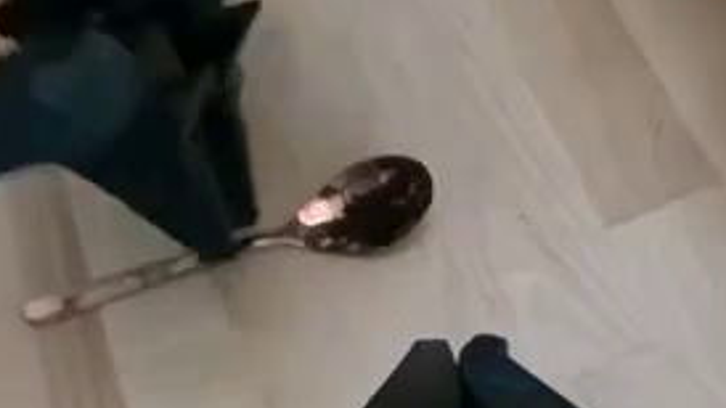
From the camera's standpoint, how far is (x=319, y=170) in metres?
0.338

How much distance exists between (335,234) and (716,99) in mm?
159

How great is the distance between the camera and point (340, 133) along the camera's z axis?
0.344 m

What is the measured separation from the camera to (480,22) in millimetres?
358

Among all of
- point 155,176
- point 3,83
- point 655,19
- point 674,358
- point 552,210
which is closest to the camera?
point 3,83

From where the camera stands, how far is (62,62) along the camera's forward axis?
20.6cm

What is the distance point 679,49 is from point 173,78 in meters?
0.205

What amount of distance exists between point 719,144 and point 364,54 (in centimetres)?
14.5

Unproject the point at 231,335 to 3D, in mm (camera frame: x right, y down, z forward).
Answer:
(-48, 48, 315)

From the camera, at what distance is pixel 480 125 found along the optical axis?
0.340 m

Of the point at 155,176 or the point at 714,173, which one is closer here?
the point at 155,176

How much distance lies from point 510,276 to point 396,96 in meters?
0.088

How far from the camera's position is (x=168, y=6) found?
25.8 cm

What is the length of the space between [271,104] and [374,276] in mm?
86

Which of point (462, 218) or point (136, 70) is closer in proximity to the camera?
point (136, 70)

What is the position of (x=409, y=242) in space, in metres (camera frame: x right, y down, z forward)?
(0.017, 0.015, 0.323)

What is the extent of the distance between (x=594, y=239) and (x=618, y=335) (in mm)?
37

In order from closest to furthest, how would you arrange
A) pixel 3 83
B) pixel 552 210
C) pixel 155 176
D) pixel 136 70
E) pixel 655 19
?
1. pixel 3 83
2. pixel 136 70
3. pixel 155 176
4. pixel 552 210
5. pixel 655 19

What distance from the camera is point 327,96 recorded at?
0.351 meters

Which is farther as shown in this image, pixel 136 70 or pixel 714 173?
pixel 714 173

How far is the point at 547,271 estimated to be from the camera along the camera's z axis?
0.314 metres

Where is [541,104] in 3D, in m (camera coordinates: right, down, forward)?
(0.071, -0.039, 0.341)

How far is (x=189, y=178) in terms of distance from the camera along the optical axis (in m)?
0.270
